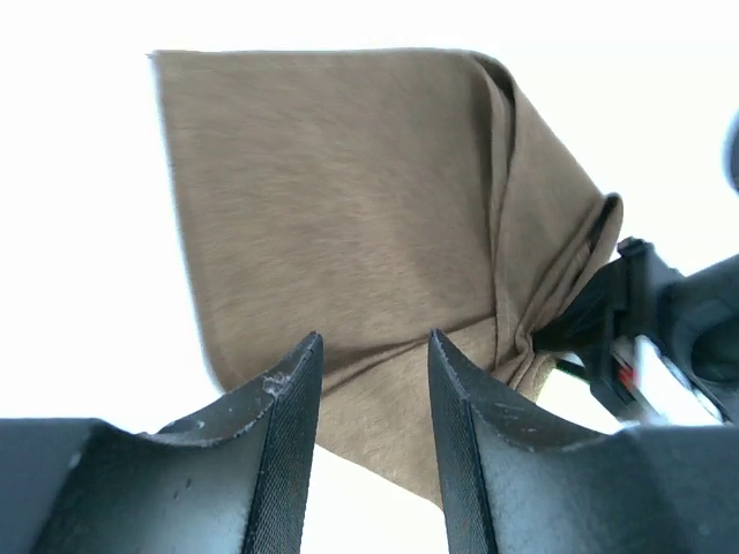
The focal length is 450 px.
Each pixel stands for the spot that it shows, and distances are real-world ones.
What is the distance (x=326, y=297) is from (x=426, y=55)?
0.156 meters

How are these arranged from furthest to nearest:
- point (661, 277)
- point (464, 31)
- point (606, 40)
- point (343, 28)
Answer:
1. point (606, 40)
2. point (464, 31)
3. point (343, 28)
4. point (661, 277)

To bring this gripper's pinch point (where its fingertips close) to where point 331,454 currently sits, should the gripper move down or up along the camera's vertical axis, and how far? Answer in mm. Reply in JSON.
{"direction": "down", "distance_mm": 88}

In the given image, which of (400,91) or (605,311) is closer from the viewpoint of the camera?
(605,311)

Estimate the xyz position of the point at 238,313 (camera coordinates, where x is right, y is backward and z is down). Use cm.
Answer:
(-7.4, -24.3, 1.9)

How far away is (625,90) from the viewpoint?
0.333 m

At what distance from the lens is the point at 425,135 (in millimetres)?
275

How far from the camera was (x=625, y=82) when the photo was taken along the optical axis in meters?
0.332

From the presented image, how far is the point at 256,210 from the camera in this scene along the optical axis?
0.793ft

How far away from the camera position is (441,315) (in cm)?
29.4

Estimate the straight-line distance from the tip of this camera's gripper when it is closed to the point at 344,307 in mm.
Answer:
119

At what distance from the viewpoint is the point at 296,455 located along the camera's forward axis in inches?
3.98

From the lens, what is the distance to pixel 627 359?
19.7 cm

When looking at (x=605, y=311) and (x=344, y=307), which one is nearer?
(x=605, y=311)

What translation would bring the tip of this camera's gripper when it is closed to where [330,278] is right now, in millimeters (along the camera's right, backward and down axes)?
(-24, -112, -19)

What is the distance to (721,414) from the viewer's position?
0.629 ft

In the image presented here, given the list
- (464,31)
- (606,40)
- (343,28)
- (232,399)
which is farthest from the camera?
(606,40)

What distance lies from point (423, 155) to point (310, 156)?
0.232 ft

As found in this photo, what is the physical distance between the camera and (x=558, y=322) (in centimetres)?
28.5

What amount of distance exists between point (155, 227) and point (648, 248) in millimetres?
251

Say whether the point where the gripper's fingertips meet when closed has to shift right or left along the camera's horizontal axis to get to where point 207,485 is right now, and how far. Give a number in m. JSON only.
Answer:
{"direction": "left", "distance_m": 0.018}

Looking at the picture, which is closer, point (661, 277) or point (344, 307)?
point (661, 277)

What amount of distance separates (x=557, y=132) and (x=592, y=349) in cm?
17.0

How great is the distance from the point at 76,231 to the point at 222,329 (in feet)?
0.270

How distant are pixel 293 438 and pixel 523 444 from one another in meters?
0.060

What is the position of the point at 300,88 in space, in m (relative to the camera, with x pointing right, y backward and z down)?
(-0.041, -0.243, -0.103)

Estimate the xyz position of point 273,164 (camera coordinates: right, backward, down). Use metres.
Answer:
(-0.055, -0.242, -0.061)
